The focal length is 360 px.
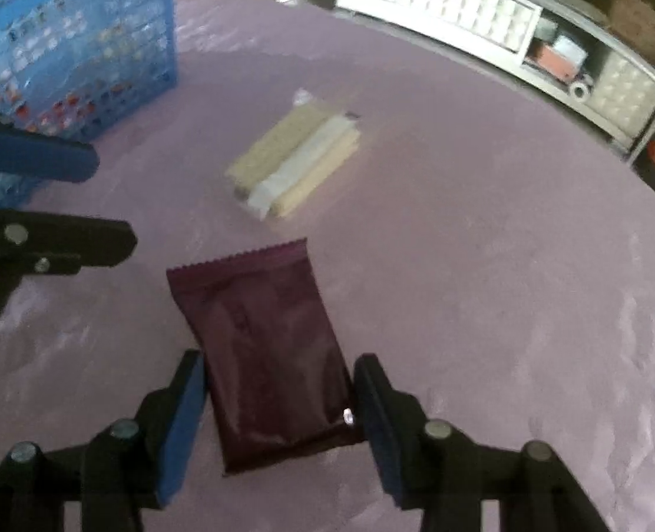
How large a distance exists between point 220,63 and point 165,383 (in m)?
0.270

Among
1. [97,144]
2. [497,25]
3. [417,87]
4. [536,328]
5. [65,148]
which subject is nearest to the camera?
[65,148]

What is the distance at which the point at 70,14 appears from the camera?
12.1 centimetres

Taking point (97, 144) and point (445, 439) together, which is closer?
point (445, 439)

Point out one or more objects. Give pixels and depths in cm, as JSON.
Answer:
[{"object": "dark maroon snack packet", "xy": [270, 356], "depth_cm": 11.4}]

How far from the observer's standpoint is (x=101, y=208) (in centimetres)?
18.4

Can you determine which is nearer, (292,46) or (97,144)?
(97,144)

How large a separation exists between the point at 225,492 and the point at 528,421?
0.146m

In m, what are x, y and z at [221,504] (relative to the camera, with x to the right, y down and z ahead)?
(-0.040, 0.098, 0.119)

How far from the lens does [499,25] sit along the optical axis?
3.448 feet

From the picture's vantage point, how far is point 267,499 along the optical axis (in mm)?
123

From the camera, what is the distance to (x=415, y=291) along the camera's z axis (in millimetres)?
180

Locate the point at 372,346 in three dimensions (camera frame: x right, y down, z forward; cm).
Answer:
(2.1, 3.7, 16.3)

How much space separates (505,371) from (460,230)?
0.085 m

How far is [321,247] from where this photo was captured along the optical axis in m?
0.186

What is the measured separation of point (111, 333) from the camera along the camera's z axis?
0.149m

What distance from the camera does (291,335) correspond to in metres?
0.119

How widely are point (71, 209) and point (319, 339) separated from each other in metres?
0.178
